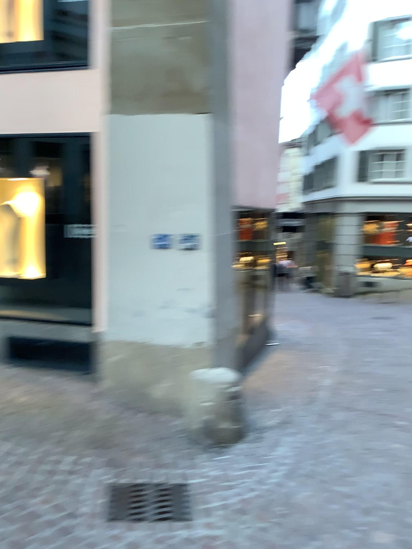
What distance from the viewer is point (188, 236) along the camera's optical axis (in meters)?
3.63

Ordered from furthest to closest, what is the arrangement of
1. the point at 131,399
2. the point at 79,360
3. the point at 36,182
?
the point at 36,182, the point at 79,360, the point at 131,399

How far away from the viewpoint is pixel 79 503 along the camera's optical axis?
2.55 meters

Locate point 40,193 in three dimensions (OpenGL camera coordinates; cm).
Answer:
(-168, 77, -465)

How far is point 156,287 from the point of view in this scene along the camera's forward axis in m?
3.73

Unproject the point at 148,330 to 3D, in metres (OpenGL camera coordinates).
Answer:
(-0.47, -0.51, -3.77)

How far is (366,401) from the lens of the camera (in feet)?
15.7

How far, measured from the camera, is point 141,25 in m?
3.60

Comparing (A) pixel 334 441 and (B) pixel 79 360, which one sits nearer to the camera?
(A) pixel 334 441

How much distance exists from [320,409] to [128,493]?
232 centimetres

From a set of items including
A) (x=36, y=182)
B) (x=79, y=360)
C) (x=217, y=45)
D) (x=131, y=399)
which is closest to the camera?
(x=217, y=45)

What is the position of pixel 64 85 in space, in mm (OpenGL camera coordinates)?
(-1201, 1560, -3885)

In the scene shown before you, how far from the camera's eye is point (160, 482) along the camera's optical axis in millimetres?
2846

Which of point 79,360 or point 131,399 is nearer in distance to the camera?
point 131,399

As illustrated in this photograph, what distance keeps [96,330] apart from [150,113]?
1917 millimetres

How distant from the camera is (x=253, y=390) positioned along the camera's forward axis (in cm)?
490

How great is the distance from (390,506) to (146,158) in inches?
117

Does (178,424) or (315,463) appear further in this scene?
(178,424)

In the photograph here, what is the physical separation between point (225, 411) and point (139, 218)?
1.67 meters

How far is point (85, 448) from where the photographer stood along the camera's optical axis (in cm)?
312

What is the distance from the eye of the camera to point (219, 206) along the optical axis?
3570 millimetres

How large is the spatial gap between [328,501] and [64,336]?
2607mm

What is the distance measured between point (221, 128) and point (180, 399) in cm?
219
